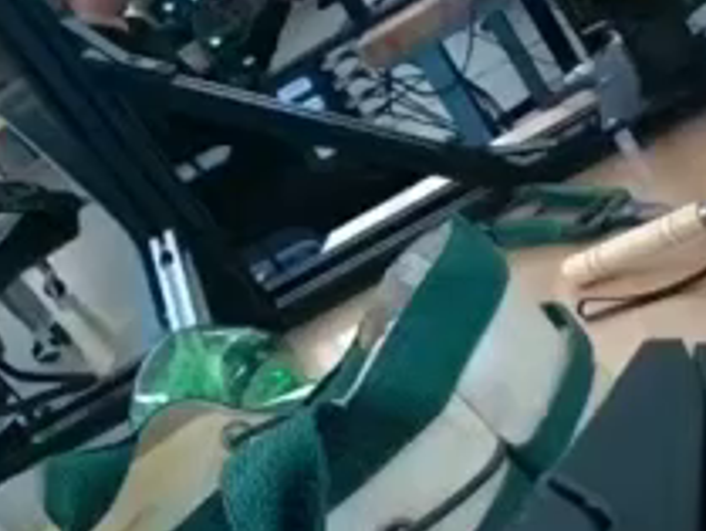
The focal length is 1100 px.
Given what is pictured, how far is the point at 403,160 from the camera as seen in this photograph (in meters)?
0.775

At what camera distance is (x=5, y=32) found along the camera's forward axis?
2.538ft

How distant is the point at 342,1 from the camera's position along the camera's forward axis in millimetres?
2219

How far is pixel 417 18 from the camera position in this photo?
2040 mm

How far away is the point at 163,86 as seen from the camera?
2.558 ft

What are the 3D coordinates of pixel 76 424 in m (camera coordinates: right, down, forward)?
(-0.202, 0.119, 0.909)

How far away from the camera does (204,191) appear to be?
2.713ft

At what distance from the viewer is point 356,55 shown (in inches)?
84.67

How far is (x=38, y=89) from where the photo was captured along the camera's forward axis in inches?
30.98

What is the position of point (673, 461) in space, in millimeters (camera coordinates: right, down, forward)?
(23, 14, 76)

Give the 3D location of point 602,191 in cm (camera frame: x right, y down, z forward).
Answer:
(15.7, -4.6, 67.2)

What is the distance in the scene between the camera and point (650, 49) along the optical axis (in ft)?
2.327
